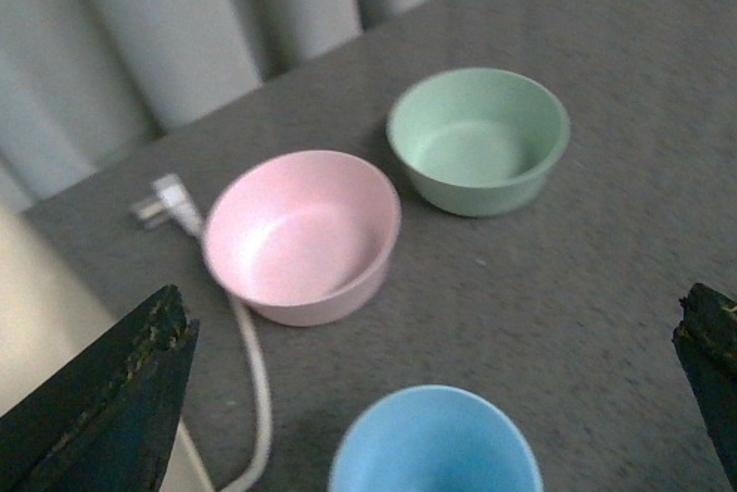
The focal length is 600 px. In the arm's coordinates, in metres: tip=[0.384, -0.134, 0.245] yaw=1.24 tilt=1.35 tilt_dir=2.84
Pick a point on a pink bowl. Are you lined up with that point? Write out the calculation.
Pink bowl: at (300, 234)
Going straight down, the gripper lands: below the picture
Gap right in the picture ~ -0.083 m
Gap up in the picture ~ 0.206 m
Picture right, in the arm's axes = (cos(yaw), sin(yaw)) = (cos(1.24), sin(1.24)) = (0.325, 0.946)
Picture up, in the arm's axes = (-sin(yaw), cos(yaw)) = (-0.946, 0.325)
Move = gap right * picture right + gap up * picture up = -0.083 * (0.325, 0.946) + 0.206 * (-0.946, 0.325) = (-0.222, -0.012) m
Target = tip + move = (0.384, -0.134) + (-0.222, -0.012) = (0.162, -0.146) m
Length of the move = sqrt((-0.222)**2 + (-0.012)**2) = 0.222 m
Lined up (within 0.02 m)? 0.222 >= 0.02, so no
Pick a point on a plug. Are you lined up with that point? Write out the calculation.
Plug: at (168, 206)
Going straight down, the gripper lands: below the picture
Gap right in the picture ~ -0.174 m
Gap up in the picture ~ 0.224 m
Picture right, in the arm's axes = (cos(yaw), sin(yaw)) = (cos(1.24), sin(1.24)) = (0.325, 0.946)
Picture up, in the arm's axes = (-sin(yaw), cos(yaw)) = (-0.946, 0.325)
Move = gap right * picture right + gap up * picture up = -0.174 * (0.325, 0.946) + 0.224 * (-0.946, 0.325) = (-0.268, -0.092) m
Target = tip + move = (0.384, -0.134) + (-0.268, -0.092) = (0.116, -0.226) m
Length of the move = sqrt((-0.268)**2 + (-0.092)**2) = 0.283 m
Lined up (within 0.02 m)? 0.283 >= 0.02, so no
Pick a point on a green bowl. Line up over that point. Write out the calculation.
Green bowl: at (477, 140)
Going straight down, the gripper lands: below the picture
Gap right in the picture ~ 0.046 m
Gap up in the picture ~ 0.284 m
Picture right, in the arm's axes = (cos(yaw), sin(yaw)) = (cos(1.24), sin(1.24)) = (0.325, 0.946)
Picture up, in the arm's axes = (-sin(yaw), cos(yaw)) = (-0.946, 0.325)
Move = gap right * picture right + gap up * picture up = 0.046 * (0.325, 0.946) + 0.284 * (-0.946, 0.325) = (-0.254, 0.136) m
Target = tip + move = (0.384, -0.134) + (-0.254, 0.136) = (0.130, 0.002) m
Length of the move = sqrt((-0.254)**2 + 0.136**2) = 0.288 m
Lined up to begin with (within 0.02 m)? 0.288 >= 0.02, so no
